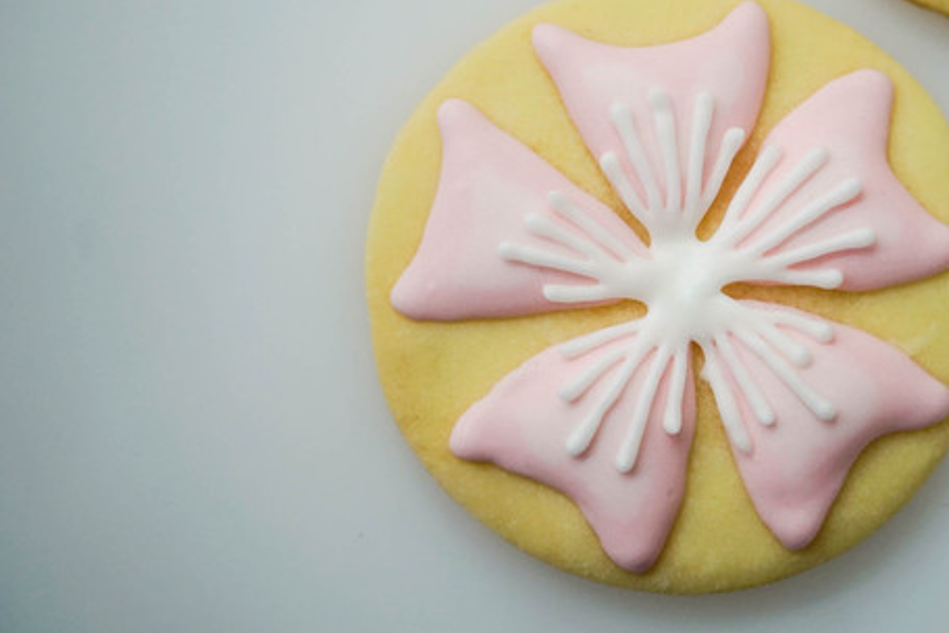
**Question:** How wide does the hand have to open to take the pink flower petal located at (492,225) in mm? Leave out the unit.
**Answer:** 21

**Question:** Checking: how far is the pink flower petal located at (492,225) from my camera right now in mm? Leave out the unit.
**Answer:** 158

**Question:** The length of the white icing line located at (642,413) is what in mm? Leave out the unit.
**Answer:** 13

